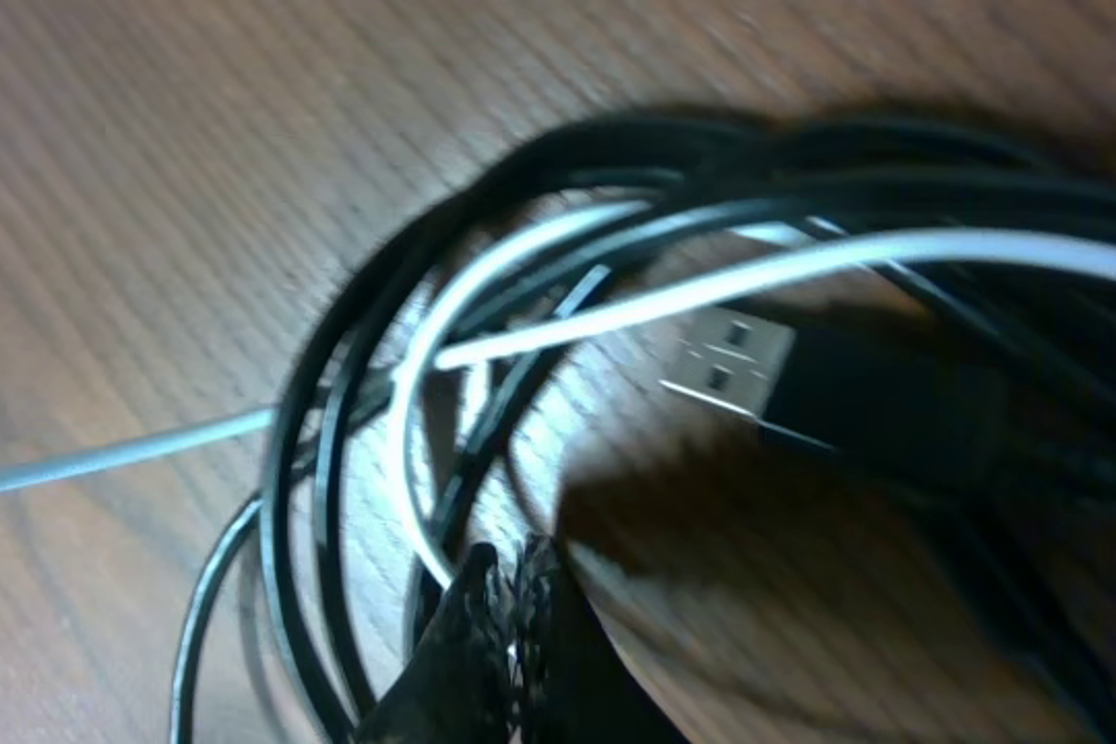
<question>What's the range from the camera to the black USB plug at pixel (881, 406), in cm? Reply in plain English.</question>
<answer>Looking through the camera, the black USB plug at pixel (881, 406) is about 7.4cm away.</answer>
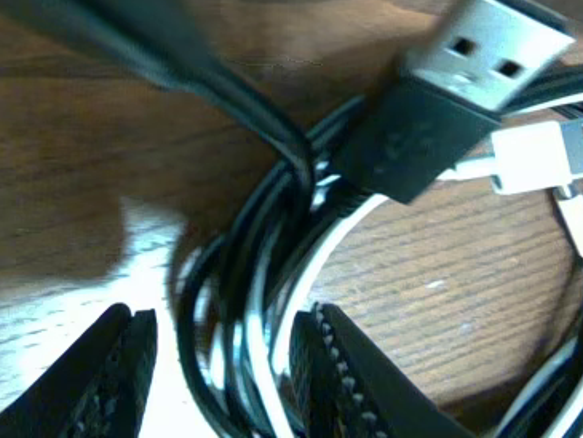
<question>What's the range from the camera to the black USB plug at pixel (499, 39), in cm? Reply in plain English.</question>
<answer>Looking through the camera, the black USB plug at pixel (499, 39) is about 5.8cm away.</answer>
